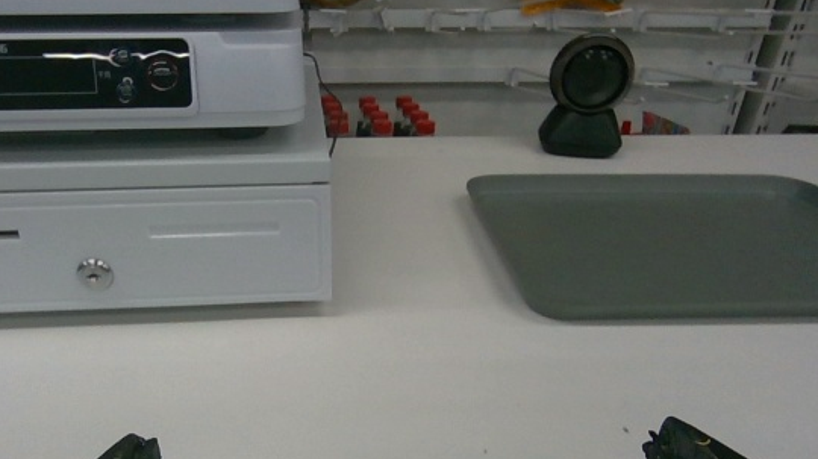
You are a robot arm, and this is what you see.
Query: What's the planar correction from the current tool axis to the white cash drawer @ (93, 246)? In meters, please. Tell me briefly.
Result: Shift 0.160 meters left and 0.087 meters down.
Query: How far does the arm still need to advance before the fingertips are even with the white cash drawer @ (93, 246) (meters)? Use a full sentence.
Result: The forward offset of the white cash drawer @ (93, 246) from the gripper's fingertips along the gripper's axis is 0.268 meters.
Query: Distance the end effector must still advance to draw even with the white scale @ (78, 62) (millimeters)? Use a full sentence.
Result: In the gripper's forward direction, the gap from the tips to the white scale @ (78, 62) measures 276 millimeters.
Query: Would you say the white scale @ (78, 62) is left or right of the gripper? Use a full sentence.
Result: In this image, the white scale @ (78, 62) sits on the gripper's left.
